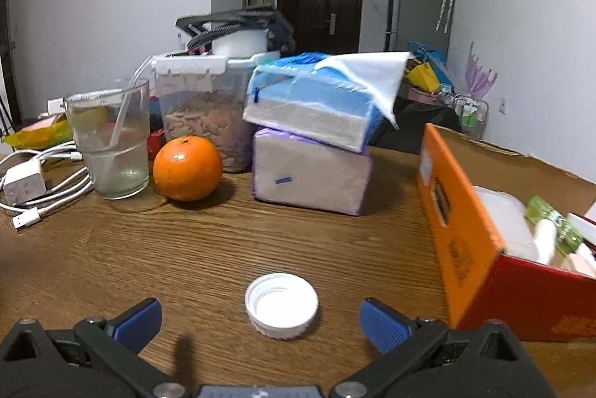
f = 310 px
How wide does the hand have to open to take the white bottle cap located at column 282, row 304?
Approximately 41 mm
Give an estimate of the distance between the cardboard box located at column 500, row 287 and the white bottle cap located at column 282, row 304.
Approximately 126 mm
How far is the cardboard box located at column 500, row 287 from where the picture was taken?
Approximately 132 mm
